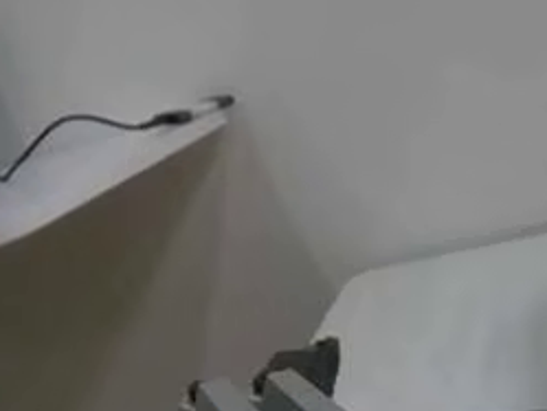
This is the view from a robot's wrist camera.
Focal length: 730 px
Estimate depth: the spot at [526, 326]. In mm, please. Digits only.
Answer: 563
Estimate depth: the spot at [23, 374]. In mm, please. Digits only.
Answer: 1064
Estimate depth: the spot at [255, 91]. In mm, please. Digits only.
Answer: 806
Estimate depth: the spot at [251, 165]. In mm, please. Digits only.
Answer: 839
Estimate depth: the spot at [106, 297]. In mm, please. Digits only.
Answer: 972
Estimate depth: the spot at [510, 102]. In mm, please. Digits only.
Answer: 708
